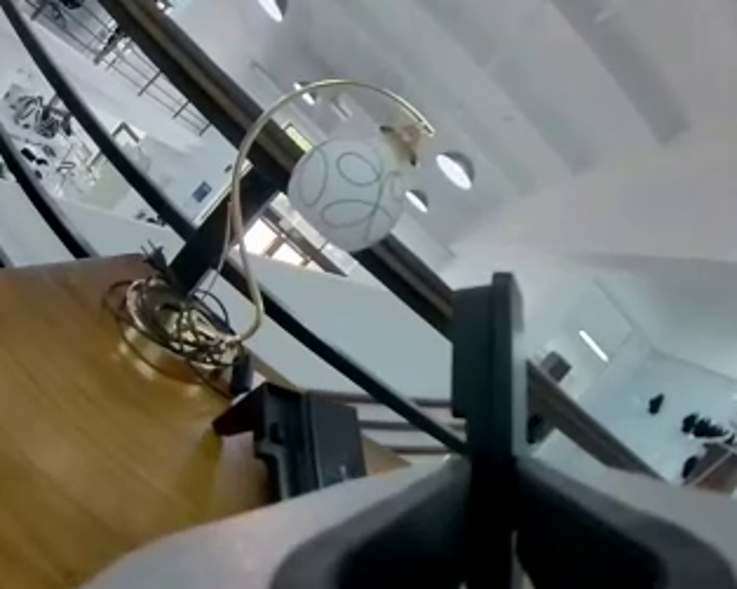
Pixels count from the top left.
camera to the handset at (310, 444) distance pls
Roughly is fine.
Around 0.3 m.
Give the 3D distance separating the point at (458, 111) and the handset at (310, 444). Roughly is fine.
Around 6.0 m.
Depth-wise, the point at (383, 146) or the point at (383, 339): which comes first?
The point at (383, 146).
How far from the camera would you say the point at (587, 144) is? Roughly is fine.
Around 3.7 m.
